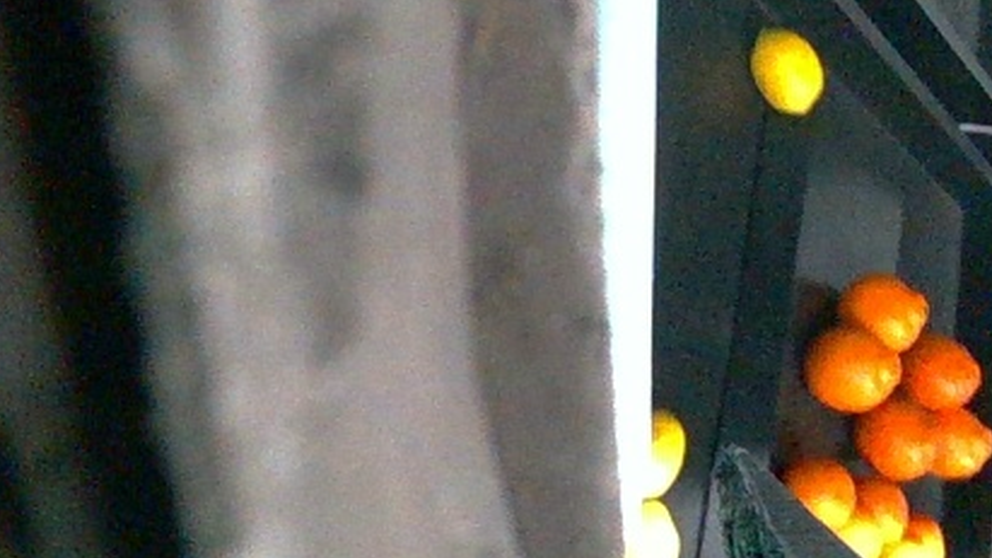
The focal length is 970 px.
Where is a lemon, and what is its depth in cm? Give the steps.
Location: (788, 71)
Edge pixels: (788, 32), (788, 114)
Apparent size = 114 - 32 = 82 px
Real size: about 7.9 cm
Distance from the camera = focal length * real size / apparent size = 970 * 7.9 / 82 = 93.5 cm
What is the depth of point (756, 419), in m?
0.86
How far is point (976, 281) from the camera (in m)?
1.25
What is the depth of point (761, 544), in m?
0.09
